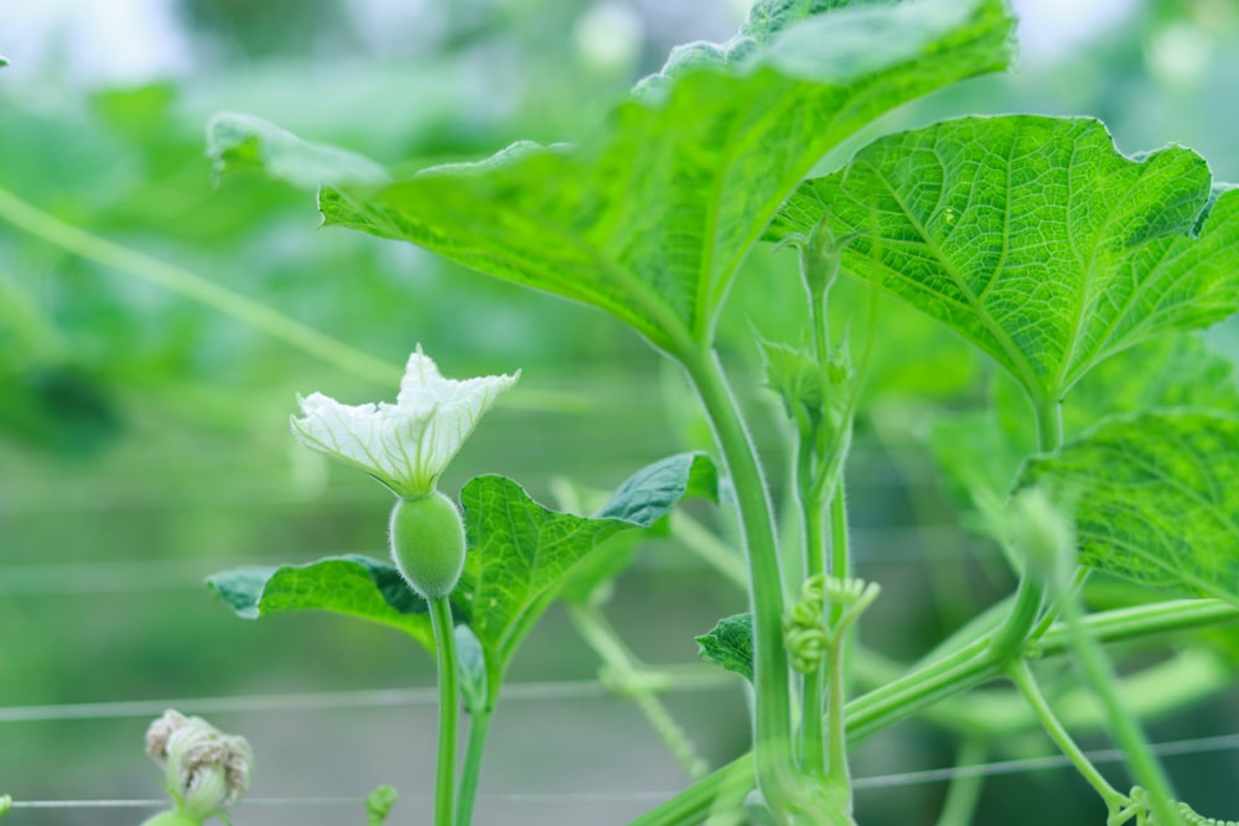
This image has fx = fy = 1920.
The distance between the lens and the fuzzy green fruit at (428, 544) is 58cm.
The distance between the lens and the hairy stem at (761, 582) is 56cm.
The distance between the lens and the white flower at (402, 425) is 56cm.
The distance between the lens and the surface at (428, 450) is 57cm.
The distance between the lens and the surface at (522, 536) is 64cm.
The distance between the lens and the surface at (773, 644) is 56cm.
